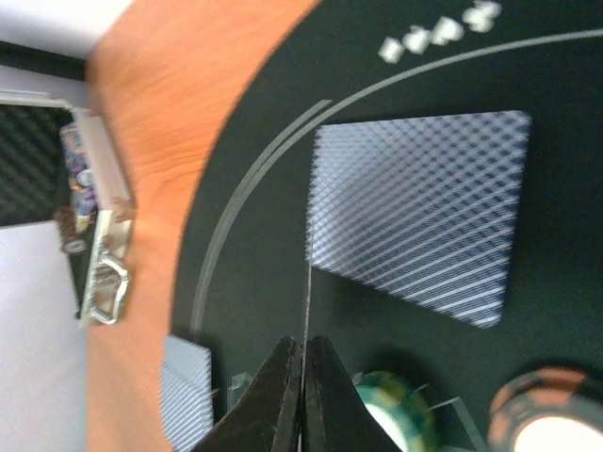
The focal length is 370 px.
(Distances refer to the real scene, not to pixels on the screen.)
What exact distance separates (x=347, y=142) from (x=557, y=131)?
74mm

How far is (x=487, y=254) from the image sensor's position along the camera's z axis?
10.8cm

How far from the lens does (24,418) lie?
60.5 centimetres

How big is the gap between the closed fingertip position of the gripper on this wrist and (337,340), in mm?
68

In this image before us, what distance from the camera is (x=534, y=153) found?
3.92 inches

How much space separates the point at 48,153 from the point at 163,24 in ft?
1.030

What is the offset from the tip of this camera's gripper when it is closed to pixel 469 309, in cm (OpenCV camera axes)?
(5.0, -0.8, 1.8)

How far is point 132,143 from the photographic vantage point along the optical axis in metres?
0.385

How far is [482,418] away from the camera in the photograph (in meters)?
0.112

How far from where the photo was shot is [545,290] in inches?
3.86

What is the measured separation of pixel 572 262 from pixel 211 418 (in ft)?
0.742

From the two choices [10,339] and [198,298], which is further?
[10,339]

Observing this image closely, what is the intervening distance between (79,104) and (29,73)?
6.8cm

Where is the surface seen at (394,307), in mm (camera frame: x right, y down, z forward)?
(34, 30, 136)

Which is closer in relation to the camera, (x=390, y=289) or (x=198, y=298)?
(x=390, y=289)

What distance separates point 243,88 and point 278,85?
3.5 cm

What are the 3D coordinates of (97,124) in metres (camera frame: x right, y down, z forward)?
(-0.254, -0.125, 0.454)

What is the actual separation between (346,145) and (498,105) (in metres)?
0.059

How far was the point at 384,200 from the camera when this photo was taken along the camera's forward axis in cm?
13.6

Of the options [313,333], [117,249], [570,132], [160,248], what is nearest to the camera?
[570,132]

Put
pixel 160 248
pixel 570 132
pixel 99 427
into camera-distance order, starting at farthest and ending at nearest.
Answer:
pixel 99 427
pixel 160 248
pixel 570 132

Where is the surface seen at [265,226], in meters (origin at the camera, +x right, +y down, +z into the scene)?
(-0.020, 0.001, 0.199)

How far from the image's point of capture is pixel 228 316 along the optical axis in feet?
0.767

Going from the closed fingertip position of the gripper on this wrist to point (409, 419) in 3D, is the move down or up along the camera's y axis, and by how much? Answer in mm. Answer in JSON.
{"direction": "down", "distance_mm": 30}

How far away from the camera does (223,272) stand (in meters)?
0.237

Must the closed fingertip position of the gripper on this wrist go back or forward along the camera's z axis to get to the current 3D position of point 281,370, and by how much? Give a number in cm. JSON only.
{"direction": "back", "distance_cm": 2.5}

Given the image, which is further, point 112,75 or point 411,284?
point 112,75
